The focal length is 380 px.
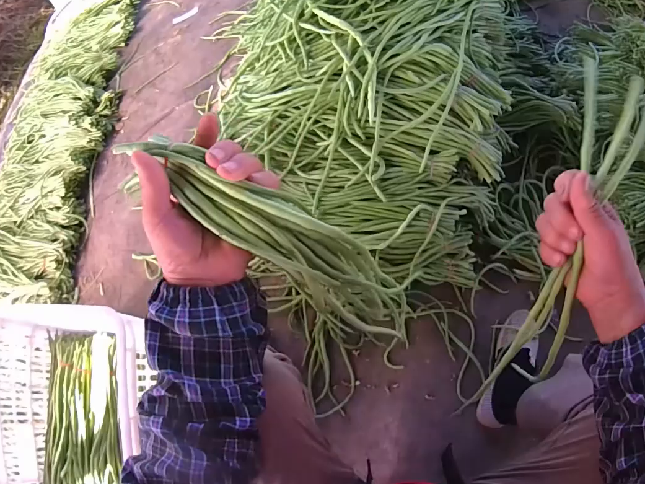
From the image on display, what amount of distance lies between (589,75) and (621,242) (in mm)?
770

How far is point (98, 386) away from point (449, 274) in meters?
0.727

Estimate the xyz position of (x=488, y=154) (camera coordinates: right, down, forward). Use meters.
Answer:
(0.291, -0.155, 0.616)

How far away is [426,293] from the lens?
29.03 inches

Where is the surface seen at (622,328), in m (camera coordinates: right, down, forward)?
(0.244, 0.069, 0.234)

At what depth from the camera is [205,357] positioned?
0.263 meters

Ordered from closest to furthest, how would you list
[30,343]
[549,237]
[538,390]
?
[549,237] → [538,390] → [30,343]

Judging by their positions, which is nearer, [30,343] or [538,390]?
[538,390]

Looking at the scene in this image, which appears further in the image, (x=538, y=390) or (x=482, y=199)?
(x=482, y=199)

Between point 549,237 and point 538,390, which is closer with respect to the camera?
point 549,237

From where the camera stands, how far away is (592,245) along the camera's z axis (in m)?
0.248

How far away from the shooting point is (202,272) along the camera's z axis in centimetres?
26.9

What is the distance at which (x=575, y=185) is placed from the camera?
24.5 cm

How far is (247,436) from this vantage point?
0.878 ft

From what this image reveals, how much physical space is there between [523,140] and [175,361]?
0.900 meters

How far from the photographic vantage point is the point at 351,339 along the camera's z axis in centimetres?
72.5

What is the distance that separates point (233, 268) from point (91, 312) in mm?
723

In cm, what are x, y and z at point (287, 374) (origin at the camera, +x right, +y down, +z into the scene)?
(-3.4, 12.8, 35.4)

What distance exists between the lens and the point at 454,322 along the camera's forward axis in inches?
28.44

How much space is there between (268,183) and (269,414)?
0.662 ft

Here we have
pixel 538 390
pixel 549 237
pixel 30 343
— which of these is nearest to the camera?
pixel 549 237

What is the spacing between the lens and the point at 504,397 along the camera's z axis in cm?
58.6

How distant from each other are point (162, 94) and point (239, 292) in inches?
40.73
